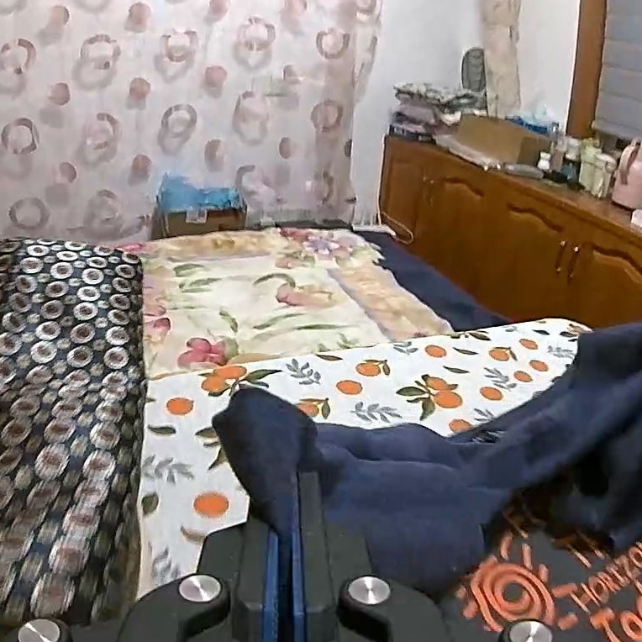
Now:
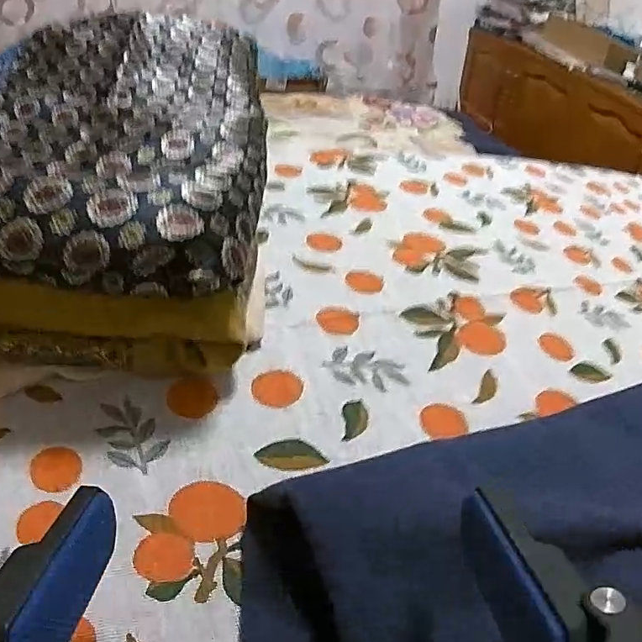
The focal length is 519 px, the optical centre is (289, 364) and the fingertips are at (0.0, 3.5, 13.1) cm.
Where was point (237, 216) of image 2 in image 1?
[105, 566]
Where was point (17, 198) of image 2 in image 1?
out of view
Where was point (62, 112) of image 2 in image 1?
out of view
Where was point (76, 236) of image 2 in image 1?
out of view
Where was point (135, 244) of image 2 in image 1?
[17, 620]
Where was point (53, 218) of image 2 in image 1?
out of view
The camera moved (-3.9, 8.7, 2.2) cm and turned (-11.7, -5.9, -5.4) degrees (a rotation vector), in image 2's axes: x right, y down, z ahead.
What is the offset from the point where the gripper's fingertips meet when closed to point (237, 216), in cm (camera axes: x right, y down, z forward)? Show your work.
Same point in image 1: (105, 566)
Lens distortion: too large to triangulate
Depth by eye ≈ 17.2 cm
Right of the camera ≈ -1.8 cm
Down from the camera ≈ -5.1 cm
From the fingertips = (right, down, depth) − fingertips = (-1.8, -5.1, 17.2) − (0.0, 3.5, 13.1) = (-1.8, -8.6, 4.1) cm
Between the fingers? no
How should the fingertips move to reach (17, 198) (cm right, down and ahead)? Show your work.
Same point in image 1: out of view, so can't triangulate
Depth by eye ≈ 15.0 cm
Right of the camera ≈ -9.1 cm
Down from the camera ≈ -5.6 cm
From the fingertips = (right, down, depth) − fingertips = (-9.1, -5.6, 15.0) − (0.0, 3.5, 13.1) = (-9.1, -9.1, 1.9) cm
Between the fingers? no
